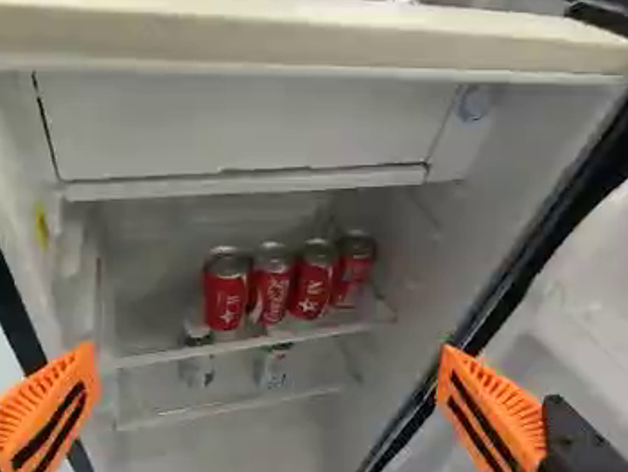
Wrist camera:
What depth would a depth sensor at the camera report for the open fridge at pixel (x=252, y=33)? 21.6 centimeters.
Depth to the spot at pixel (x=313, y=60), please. 23.6 centimeters.
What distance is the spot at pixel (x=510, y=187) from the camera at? 41.6 centimeters.
